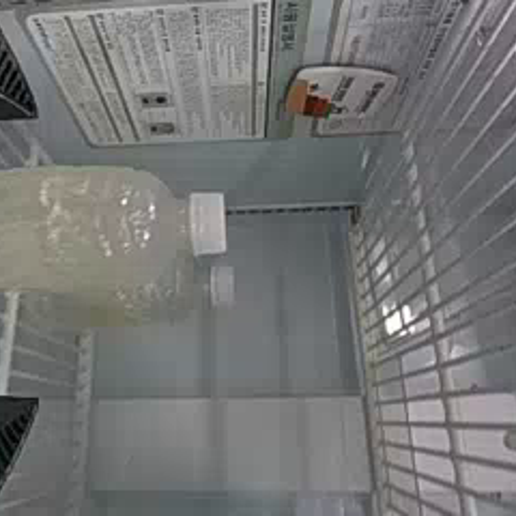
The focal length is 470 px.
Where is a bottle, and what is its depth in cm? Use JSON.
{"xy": [61, 231], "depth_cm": 21.1}
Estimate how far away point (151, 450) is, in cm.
44.2
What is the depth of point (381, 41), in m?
0.28
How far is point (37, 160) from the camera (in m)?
0.36
